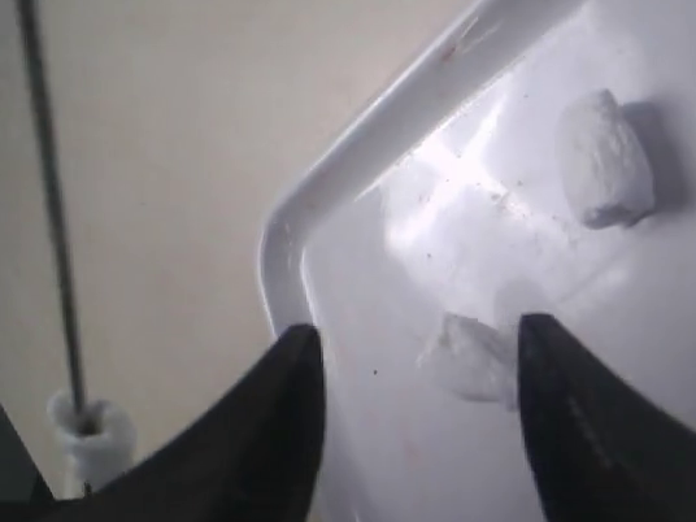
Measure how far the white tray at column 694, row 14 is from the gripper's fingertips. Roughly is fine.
approx. 0.09 meters

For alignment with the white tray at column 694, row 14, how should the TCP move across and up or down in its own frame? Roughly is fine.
0.06 meters right and 0.06 meters up

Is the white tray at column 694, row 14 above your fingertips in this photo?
yes

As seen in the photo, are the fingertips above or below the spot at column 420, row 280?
below

